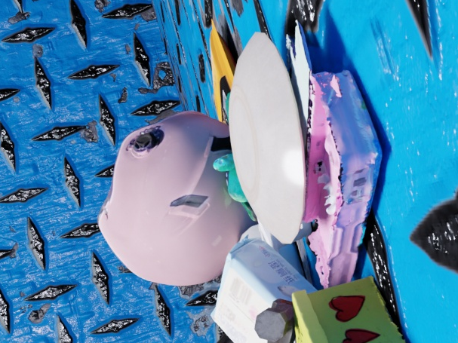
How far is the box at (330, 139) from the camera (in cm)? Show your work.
Edges: (298, 22), (325, 288)
Physical span: about 22.1 cm
Span in the image = sqrt((325 - 298)^2 + (288 - 22)^2) = 267 px
Focal length: about 690 px
Depth = focal length * physical span / span in the image = 690 * 22.1 / 267 = 57.1 cm
